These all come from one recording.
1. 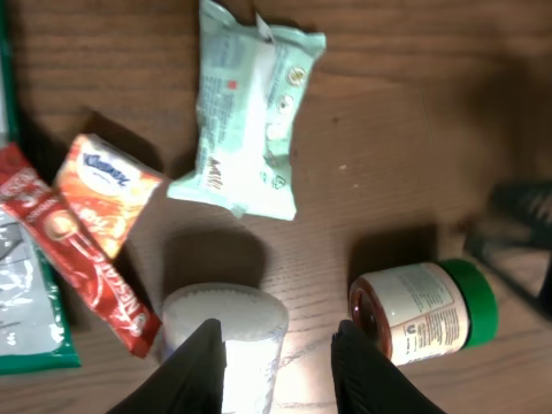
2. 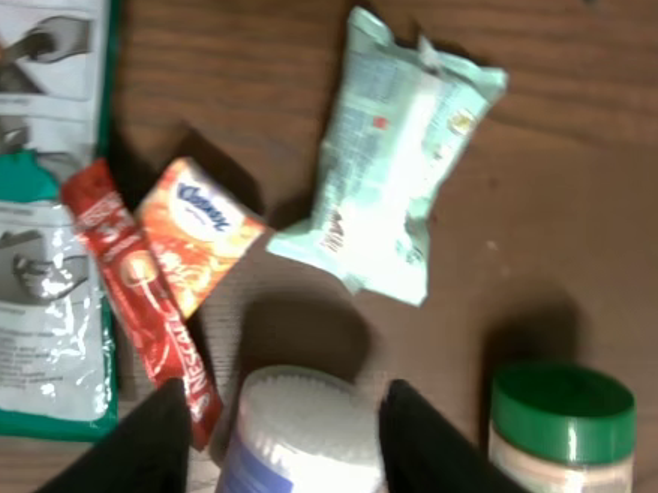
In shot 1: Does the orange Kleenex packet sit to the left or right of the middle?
Left.

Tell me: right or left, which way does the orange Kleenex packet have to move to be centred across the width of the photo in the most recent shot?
Right.

